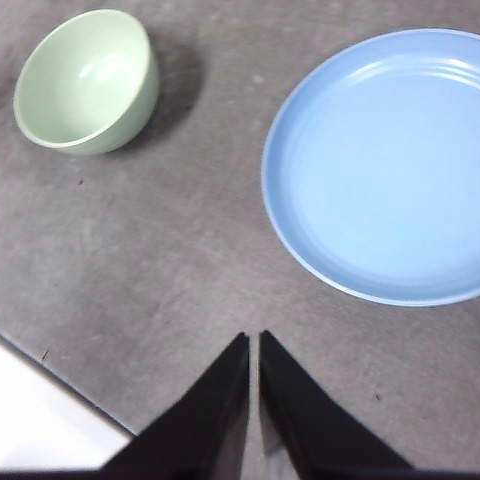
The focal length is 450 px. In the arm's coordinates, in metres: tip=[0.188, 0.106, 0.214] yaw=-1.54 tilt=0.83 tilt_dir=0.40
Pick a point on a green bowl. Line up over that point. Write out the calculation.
Green bowl: at (87, 89)
Spot straight below the gripper: (361, 393)
Offset right in the image ≈ -0.229 m
Offset up in the image ≈ 0.276 m
Image right, in the arm's axes = (cos(yaw), sin(yaw)) = (cos(-1.54), sin(-1.54)) = (0.031, -1.000)
Image up, in the arm's axes = (-sin(yaw), cos(yaw)) = (1.000, 0.031)
Move = offset right × image right + offset up × image up = -0.229 × (0.031, -1.000) + 0.276 × (1.000, 0.031) = (0.269, 0.238) m
Target = tip + move = (0.188, 0.106) + (0.269, 0.238) = (0.457, 0.344) m
Distance to move = √(0.269² + 0.238²) = 0.359 m
Lined up before moving (within 0.02 m)? 0.359 ≥ 0.02, so no
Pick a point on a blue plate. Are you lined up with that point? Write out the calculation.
Blue plate: at (414, 162)
Spot straight below the gripper: (361, 393)
Offset right in the image ≈ 0.052 m
Offset up in the image ≈ 0.156 m
Image right, in the arm's axes = (cos(yaw), sin(yaw)) = (cos(-1.54), sin(-1.54)) = (0.031, -1.000)
Image up, in the arm's axes = (-sin(yaw), cos(yaw)) = (1.000, 0.031)
Move = offset right × image right + offset up × image up = 0.052 × (0.031, -1.000) + 0.156 × (1.000, 0.031) = (0.158, -0.047) m
Target = tip + move = (0.188, 0.106) + (0.158, -0.047) = (0.346, 0.059) m
Distance to move = √(0.158² + (-0.047)²) = 0.165 m
Lined up (within 0.02 m)? 0.165 ≥ 0.02, so no
